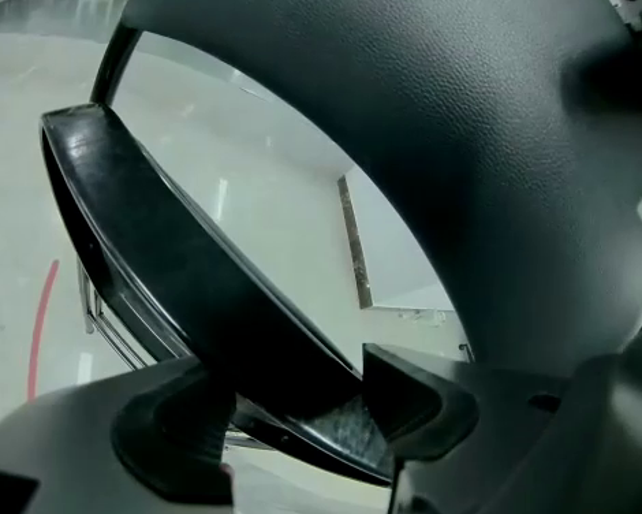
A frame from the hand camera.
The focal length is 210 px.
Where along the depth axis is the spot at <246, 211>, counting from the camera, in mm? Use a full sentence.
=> In this image, the depth of the spot at <246, 211> is roughly 1060 millimetres.
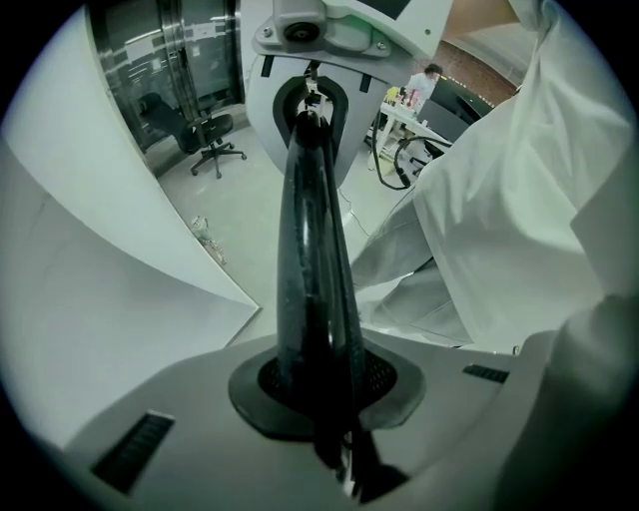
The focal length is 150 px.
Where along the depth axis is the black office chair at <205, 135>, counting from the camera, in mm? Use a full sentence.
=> In this image, the depth of the black office chair at <205, 135> is roughly 969 millimetres.
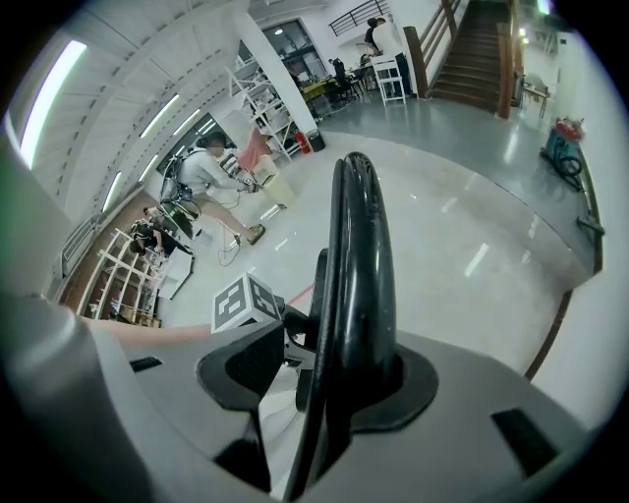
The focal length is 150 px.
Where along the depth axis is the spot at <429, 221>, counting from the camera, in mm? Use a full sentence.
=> In this image, the depth of the spot at <429, 221> is roughly 1017 millimetres.
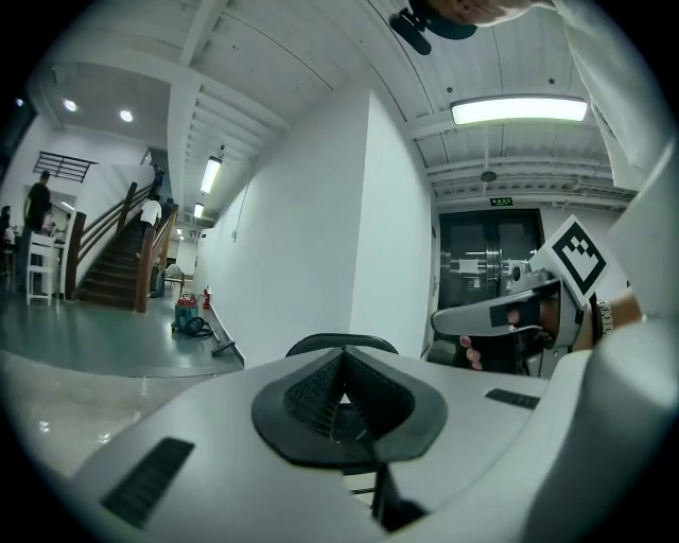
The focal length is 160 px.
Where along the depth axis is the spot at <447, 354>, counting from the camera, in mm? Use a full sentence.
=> In this image, the depth of the spot at <447, 354> is roughly 2163 millimetres.
